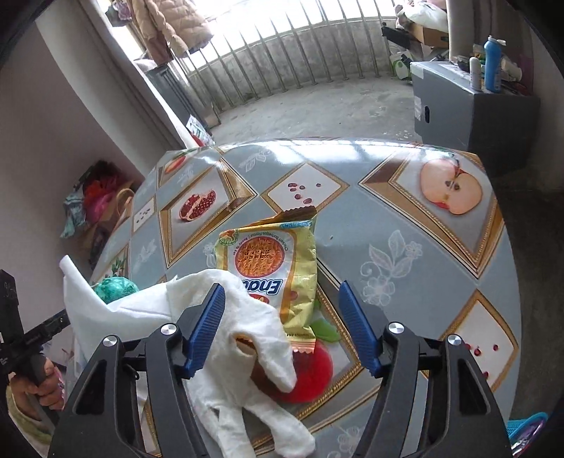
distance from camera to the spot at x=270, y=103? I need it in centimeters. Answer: Maybe 181.2 cm.
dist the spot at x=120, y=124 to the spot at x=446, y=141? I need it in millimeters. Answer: Approximately 1549 mm.
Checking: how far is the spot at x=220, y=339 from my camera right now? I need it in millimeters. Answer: Approximately 122 mm.
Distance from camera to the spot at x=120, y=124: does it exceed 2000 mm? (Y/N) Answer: N
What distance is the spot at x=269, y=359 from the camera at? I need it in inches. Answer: Somewhere near 4.3 in.
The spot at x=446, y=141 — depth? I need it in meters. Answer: Close to 0.592 m.
